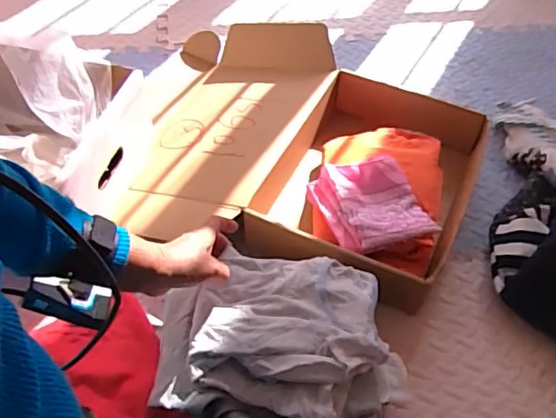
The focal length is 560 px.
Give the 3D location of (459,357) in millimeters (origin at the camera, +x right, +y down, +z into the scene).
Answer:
(236, 193, 732)

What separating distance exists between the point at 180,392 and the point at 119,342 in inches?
6.48

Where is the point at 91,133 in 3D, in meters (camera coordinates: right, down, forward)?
(-0.271, -0.110, 0.816)

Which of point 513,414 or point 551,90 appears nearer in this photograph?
point 513,414

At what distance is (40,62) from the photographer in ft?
2.77

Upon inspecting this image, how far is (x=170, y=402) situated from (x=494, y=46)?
3.266 ft

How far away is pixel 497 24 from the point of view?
124.5 cm

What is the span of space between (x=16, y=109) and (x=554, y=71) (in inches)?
39.50

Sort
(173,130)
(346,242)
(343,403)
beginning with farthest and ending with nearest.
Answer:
1. (173,130)
2. (346,242)
3. (343,403)

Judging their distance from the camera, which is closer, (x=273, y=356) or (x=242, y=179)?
(x=273, y=356)

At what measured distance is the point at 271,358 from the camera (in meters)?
0.58

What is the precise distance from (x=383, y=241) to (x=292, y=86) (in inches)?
14.67

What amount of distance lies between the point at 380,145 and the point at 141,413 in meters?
0.53

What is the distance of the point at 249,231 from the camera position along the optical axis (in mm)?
753

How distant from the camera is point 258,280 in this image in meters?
0.65

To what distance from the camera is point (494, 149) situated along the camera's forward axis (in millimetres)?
988

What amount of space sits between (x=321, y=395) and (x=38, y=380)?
0.34 metres

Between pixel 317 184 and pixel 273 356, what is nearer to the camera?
pixel 273 356

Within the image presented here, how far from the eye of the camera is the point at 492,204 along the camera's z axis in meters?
0.90

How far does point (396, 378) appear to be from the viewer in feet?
2.18

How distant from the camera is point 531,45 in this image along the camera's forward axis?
118.3cm

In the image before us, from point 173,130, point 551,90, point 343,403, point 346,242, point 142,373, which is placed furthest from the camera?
point 551,90

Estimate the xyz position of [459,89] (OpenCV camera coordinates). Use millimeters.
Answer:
(357, -235, 1107)
